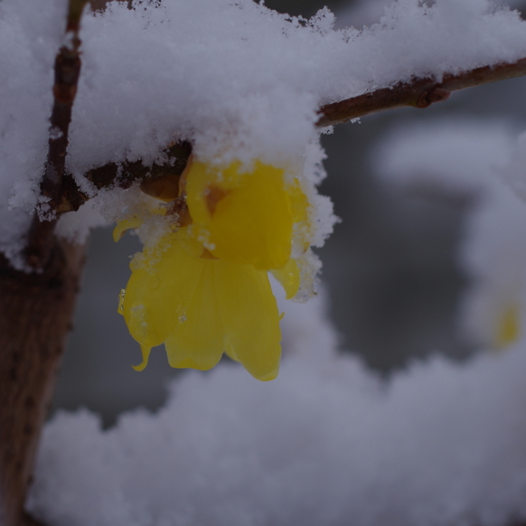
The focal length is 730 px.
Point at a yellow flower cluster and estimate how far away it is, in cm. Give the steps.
Position in the image: (220, 270)
Edge pixels: (173, 365), (270, 167)
Size in pixels = sqrt((270 - 173)**2 + (365 - 167)**2) = 220 px
Physical size ~ 2.7 cm
Distance from the camera = focal length * physical size / size in pixels = 730 * 2.7 / 220 = 9.0 cm
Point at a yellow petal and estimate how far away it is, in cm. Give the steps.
Position in the image: (248, 318)
Edge pixels: (232, 262), (267, 380)
Size in pixels = sqrt((267 - 232)**2 + (380 - 262)**2) = 123 px
Physical size ~ 1.5 cm
Distance from the camera = focal length * physical size / size in pixels = 730 * 1.5 / 123 = 8.9 cm
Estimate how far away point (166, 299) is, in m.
0.091
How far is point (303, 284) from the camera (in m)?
0.094
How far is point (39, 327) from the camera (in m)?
0.130
